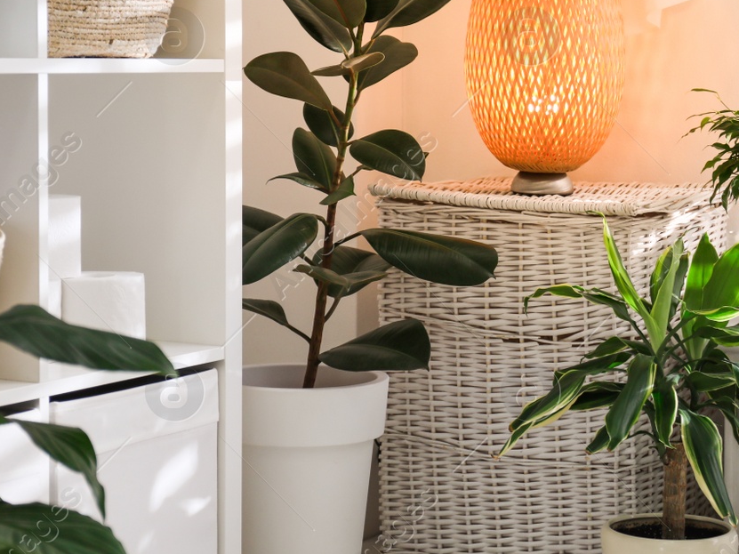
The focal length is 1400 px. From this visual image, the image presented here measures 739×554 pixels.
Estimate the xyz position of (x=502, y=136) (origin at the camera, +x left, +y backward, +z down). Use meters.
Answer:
(-0.25, -2.64, -0.26)

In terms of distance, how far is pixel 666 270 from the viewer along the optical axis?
7.37 feet

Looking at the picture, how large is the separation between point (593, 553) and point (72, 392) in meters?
1.03

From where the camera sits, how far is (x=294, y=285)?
9.51 ft

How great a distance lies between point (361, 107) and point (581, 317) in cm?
71

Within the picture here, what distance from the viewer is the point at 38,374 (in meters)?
2.00

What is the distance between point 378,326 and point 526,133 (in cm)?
47

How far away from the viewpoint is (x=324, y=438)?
2416 millimetres

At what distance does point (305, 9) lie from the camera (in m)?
2.32

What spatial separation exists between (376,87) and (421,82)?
156mm

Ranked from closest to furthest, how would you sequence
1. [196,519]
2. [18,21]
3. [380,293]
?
[18,21] → [196,519] → [380,293]

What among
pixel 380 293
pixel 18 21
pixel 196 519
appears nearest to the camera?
pixel 18 21

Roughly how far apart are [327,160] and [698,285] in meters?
0.65

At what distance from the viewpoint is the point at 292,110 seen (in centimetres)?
289

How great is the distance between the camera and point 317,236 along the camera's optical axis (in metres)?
2.80

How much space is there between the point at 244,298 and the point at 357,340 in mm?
271

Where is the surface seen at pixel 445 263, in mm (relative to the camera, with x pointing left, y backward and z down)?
(-129, -2380, -23)

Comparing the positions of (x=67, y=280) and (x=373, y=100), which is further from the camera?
(x=373, y=100)

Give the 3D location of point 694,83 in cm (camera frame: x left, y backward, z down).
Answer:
(-66, -283, -39)

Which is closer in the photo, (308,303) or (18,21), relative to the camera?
(18,21)

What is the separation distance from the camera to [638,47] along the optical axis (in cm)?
286

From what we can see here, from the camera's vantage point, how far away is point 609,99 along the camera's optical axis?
2.63m

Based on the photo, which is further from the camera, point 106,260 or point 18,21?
point 106,260
